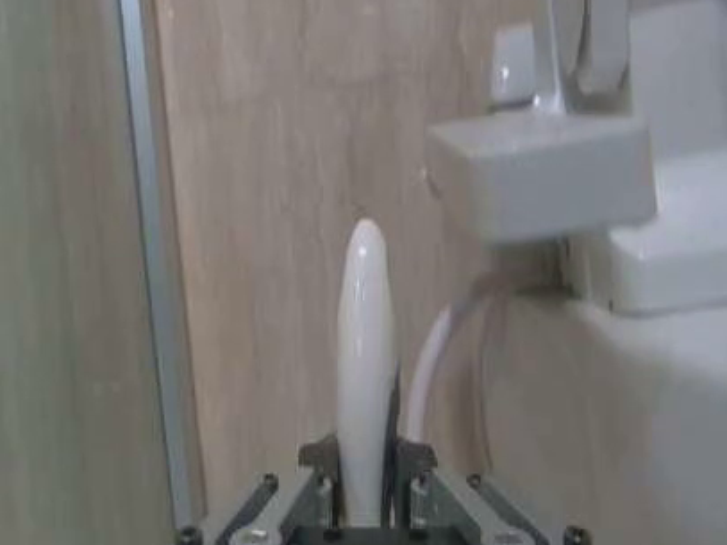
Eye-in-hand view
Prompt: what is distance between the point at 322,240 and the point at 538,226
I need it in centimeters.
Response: 53.0

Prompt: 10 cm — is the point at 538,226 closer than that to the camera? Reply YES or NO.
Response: NO

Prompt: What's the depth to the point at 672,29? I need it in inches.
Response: 14.5

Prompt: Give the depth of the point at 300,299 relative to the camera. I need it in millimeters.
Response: 725

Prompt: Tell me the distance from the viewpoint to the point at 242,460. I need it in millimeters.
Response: 743

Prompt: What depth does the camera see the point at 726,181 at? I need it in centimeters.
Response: 35.4

